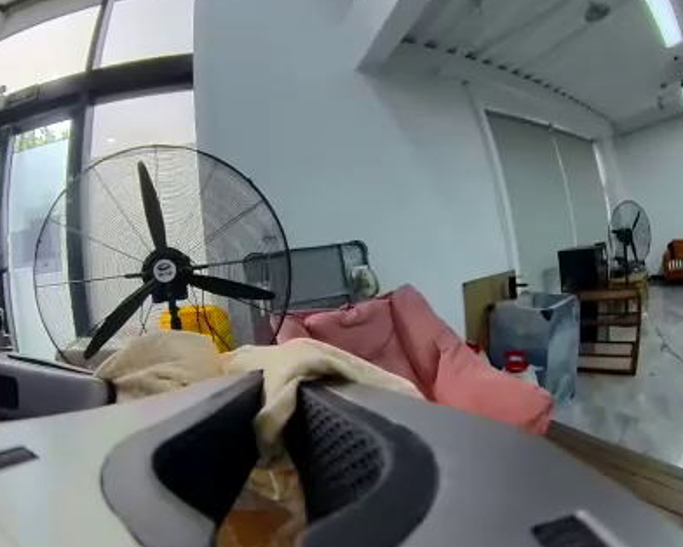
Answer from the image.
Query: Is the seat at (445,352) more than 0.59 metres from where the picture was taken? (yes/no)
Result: Yes
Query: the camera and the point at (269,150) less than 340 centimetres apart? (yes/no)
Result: Yes
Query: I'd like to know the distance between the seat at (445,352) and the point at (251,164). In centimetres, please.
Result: My estimate is 138 centimetres.
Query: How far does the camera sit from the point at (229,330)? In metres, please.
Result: About 1.30 metres.
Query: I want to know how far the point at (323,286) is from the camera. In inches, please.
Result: Close to 55 inches.
